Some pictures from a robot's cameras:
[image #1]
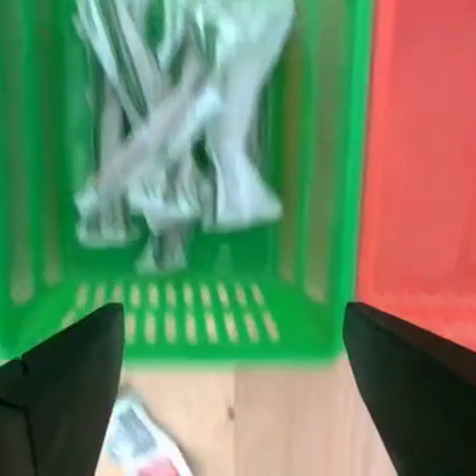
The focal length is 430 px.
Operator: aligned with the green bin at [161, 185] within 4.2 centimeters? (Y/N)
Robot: Y
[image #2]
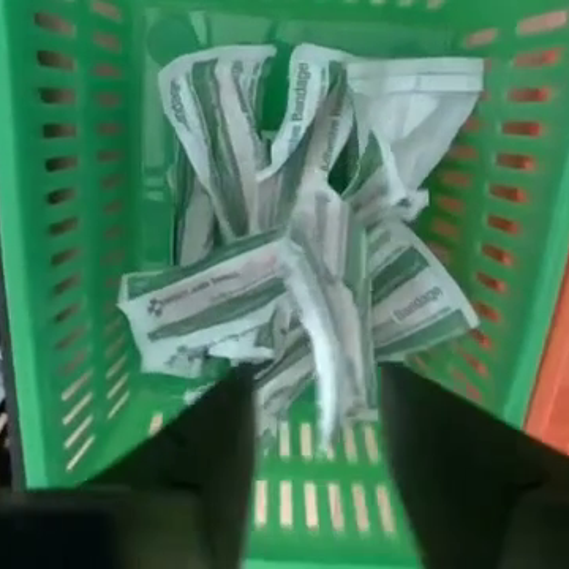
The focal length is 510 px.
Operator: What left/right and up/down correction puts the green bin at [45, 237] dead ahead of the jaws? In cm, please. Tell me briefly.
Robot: You'd go 5.7 centimeters left and 2.9 centimeters up.
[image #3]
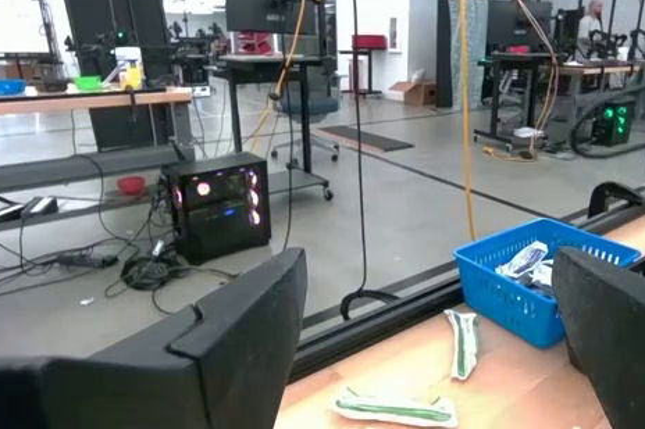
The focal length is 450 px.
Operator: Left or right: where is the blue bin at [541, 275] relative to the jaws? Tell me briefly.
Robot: Confirmed: right.
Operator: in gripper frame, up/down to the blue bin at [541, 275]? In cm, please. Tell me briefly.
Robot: Approximately 17.1 centimeters down.
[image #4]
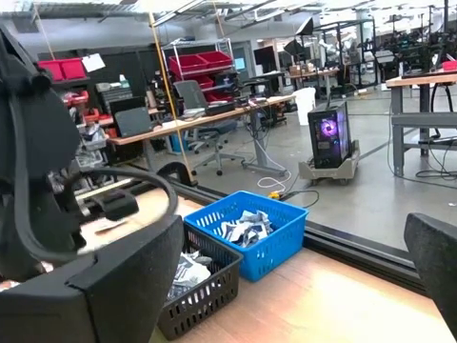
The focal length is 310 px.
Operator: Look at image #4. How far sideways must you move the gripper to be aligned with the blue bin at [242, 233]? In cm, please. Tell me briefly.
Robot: I'd say 4.0 centimeters left.
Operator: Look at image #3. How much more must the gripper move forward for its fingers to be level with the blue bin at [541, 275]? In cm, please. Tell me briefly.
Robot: Looks like 27.4 centimeters.
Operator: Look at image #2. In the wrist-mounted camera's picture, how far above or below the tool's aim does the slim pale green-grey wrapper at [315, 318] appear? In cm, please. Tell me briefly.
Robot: 1.0 centimeters up in the wrist view.
